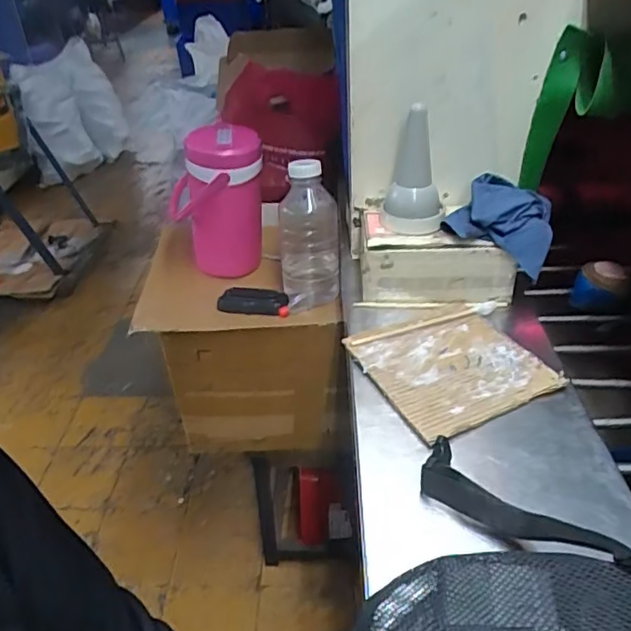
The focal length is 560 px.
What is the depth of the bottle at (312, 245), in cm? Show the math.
Edges: (305, 159), (309, 309)
Actual size ~ 22.6 cm
Size in pixels = sqrt((309 - 305)**2 + (309 - 159)**2) = 150 px
Depth = focal length * actual size / size in pixels = 560 * 22.6 / 150 = 84.4 cm
